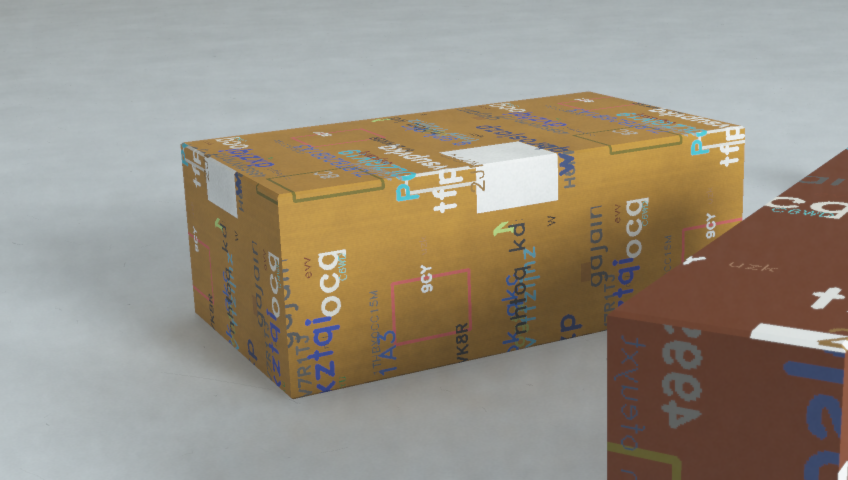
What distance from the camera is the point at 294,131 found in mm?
464

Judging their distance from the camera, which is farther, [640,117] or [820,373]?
[640,117]

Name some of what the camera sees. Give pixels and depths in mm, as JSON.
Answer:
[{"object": "box", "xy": [447, 230], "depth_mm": 400}]

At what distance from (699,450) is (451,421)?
0.168m

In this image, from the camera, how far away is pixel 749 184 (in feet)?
2.055

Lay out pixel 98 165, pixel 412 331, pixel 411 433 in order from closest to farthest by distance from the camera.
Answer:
pixel 411 433
pixel 412 331
pixel 98 165

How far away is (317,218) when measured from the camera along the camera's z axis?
380 millimetres

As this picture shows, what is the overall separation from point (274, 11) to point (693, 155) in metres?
1.130

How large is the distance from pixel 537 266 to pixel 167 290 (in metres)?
0.155

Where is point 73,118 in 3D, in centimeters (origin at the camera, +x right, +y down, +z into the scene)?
(-23.1, -8.0, 87.1)

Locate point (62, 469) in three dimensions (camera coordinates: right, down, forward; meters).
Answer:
(-0.096, 0.061, 0.349)

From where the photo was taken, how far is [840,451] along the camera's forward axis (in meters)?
0.195

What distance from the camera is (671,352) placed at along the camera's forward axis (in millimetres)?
205

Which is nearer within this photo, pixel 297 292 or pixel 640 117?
pixel 297 292

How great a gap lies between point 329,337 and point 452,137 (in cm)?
9.1

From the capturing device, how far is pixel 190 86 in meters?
0.987

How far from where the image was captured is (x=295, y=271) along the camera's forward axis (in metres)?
0.380

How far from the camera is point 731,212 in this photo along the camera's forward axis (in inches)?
17.70
